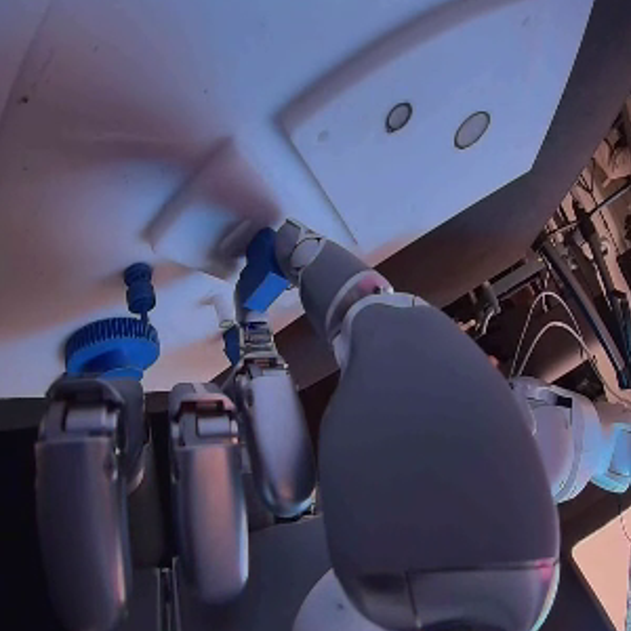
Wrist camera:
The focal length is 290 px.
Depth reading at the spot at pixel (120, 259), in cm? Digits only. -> 10.9
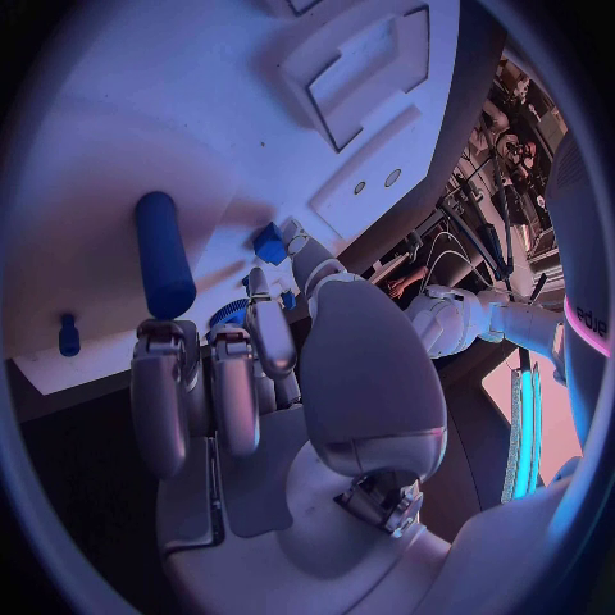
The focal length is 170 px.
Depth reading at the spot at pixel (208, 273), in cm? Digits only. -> 12.4
